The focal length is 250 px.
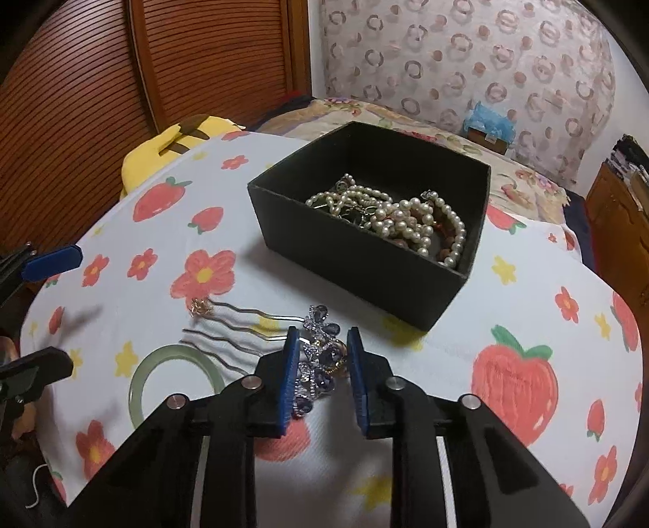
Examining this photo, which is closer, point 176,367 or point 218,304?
point 176,367

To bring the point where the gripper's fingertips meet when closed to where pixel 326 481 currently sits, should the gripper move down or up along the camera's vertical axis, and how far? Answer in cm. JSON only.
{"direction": "down", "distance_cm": 6.6}

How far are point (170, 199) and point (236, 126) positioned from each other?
46.7 cm

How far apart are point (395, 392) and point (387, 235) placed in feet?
0.365

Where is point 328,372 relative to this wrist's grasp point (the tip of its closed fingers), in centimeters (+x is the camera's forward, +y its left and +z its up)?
(-0.6, -0.2, -1.4)

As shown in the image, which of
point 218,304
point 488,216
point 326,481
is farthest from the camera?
point 488,216

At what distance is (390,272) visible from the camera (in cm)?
11.9

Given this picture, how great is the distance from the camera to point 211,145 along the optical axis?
1.057 ft

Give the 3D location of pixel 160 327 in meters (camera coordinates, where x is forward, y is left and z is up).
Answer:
(0.146, 0.114, -0.038)

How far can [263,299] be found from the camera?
0.157 m

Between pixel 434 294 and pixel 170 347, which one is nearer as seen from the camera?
pixel 434 294

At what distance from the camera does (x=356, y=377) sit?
3.36 inches

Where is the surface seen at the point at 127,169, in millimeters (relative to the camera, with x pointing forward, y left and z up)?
(407, 451, 242)

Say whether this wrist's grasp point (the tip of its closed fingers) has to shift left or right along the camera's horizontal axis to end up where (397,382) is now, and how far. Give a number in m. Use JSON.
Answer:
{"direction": "right", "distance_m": 0.024}

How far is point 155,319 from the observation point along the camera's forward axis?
15.0 centimetres

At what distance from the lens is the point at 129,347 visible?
0.136m

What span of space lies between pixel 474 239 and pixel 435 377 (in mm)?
78

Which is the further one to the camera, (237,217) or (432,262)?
(237,217)

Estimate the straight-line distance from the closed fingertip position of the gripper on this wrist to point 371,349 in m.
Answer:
0.027

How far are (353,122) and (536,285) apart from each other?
0.211 metres

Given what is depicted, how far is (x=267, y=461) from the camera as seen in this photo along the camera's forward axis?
0.099 metres

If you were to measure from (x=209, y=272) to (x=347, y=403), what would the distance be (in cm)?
13.1

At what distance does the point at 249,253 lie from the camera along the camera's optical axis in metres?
0.181

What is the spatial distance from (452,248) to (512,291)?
6.6 centimetres

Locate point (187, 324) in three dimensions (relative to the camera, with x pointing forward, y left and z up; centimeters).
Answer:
(14.7, 9.1, -3.4)

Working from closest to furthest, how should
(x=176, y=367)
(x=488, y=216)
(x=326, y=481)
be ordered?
(x=326, y=481), (x=176, y=367), (x=488, y=216)

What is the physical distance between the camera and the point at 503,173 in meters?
0.793
